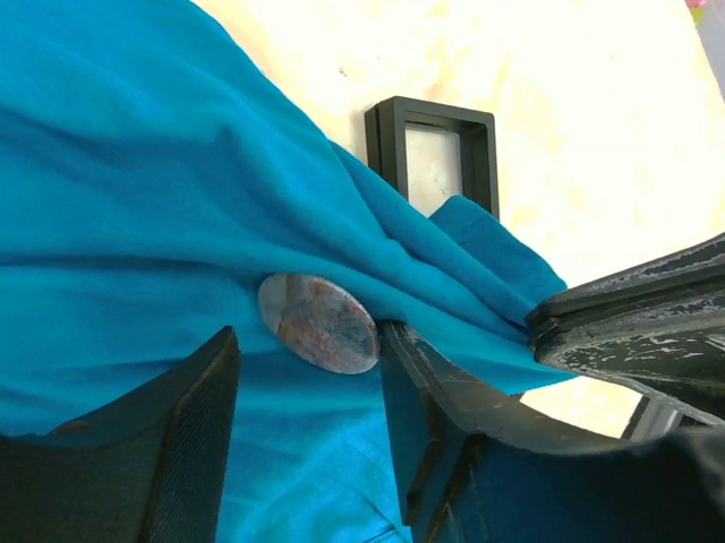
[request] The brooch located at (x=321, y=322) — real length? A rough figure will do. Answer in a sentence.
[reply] Lengthwise, the brooch located at (x=321, y=322) comes in at around 42 mm.
